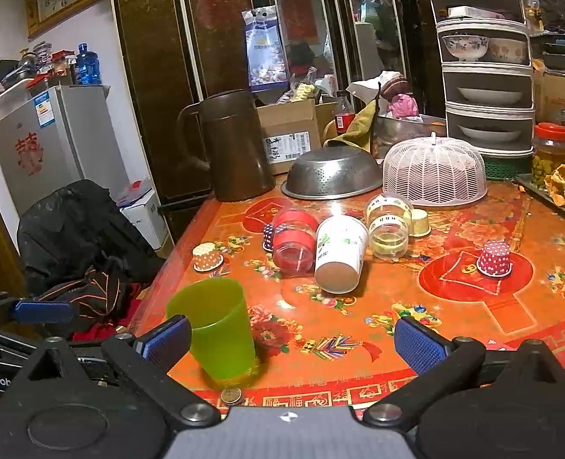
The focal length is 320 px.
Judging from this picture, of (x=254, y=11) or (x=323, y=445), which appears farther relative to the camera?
(x=254, y=11)

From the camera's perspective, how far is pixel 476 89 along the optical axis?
0.56m

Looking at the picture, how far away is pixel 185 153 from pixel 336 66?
0.82 meters

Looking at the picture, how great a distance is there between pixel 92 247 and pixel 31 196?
61.6 centimetres

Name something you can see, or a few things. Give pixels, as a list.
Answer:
- clear glass (388, 224)

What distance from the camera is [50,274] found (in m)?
0.92

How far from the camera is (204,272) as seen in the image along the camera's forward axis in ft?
1.56

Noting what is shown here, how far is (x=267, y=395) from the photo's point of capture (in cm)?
26.0

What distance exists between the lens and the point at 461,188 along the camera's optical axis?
19.41 inches

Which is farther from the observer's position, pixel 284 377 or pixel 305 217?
pixel 305 217

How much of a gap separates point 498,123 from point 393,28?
819 mm

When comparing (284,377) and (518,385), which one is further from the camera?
(284,377)

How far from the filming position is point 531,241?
0.37 m

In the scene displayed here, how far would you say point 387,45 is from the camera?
3.751 feet

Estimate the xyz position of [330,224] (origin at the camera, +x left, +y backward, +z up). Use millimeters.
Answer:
(-59, -390, 6)

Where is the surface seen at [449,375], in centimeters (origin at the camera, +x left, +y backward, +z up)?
(-4.1, -6.5, -3.6)

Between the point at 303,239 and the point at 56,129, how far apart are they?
1.35m

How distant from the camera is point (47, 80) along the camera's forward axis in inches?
41.12
